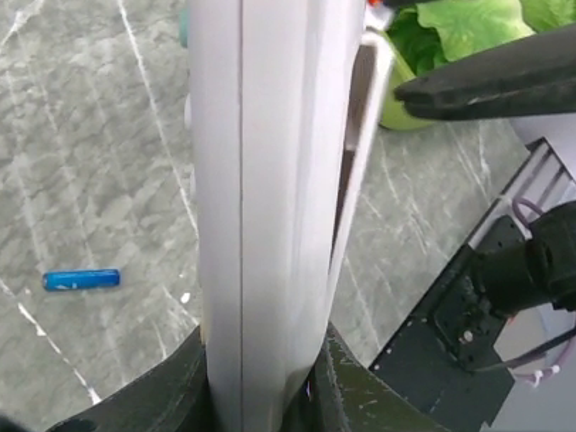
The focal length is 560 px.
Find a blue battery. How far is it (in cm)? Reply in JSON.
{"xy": [75, 279], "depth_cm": 32.6}
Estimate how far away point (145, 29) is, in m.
0.422
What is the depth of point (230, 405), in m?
0.097
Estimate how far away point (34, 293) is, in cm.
31.7
